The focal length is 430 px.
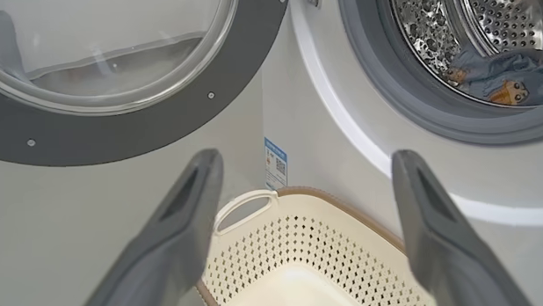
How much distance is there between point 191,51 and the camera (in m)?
0.466

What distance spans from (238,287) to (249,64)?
0.328 metres

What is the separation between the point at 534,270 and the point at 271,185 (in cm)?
46.8

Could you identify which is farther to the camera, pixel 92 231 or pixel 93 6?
pixel 92 231

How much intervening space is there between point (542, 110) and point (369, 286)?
1.119 ft

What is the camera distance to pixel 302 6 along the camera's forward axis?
1.899ft

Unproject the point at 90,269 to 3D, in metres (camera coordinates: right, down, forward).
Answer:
(-0.289, 0.187, 0.700)

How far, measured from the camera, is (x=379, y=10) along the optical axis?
52.5 cm

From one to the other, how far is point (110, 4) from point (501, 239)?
17.92 inches

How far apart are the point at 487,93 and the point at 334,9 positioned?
228mm

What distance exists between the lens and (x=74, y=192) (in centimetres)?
86.6

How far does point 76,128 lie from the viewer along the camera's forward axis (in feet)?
1.585

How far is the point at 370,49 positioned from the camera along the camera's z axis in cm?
50.8

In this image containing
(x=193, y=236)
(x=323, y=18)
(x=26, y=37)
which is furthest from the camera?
(x=323, y=18)

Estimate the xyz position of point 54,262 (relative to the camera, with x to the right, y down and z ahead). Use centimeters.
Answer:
(-35.6, 18.0, 71.8)

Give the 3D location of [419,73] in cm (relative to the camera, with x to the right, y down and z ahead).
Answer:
(18.2, -9.8, 51.8)

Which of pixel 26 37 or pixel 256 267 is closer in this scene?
pixel 26 37

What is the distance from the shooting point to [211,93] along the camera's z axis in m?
0.542

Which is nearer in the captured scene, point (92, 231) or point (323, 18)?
point (323, 18)

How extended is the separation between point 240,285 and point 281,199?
14.4 cm

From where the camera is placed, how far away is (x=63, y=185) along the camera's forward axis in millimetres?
879

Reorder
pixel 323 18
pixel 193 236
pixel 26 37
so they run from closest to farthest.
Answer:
pixel 193 236 < pixel 26 37 < pixel 323 18

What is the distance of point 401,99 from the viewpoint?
0.492 m
